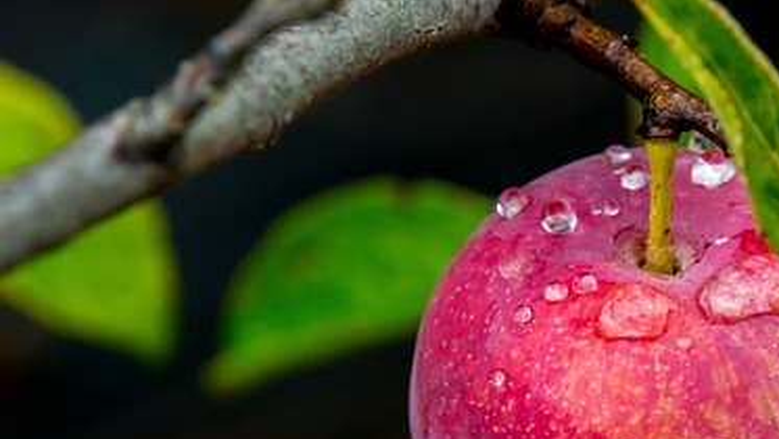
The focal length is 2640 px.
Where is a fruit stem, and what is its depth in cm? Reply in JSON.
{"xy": [661, 205], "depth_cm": 24.9}
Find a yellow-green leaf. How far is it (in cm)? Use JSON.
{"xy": [754, 120], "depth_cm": 22.8}
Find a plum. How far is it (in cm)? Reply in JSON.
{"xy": [661, 431], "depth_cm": 24.4}
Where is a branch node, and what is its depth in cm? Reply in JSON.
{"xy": [596, 47], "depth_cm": 24.6}
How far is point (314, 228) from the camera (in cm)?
35.4
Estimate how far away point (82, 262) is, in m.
0.353
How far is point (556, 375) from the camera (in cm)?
24.7
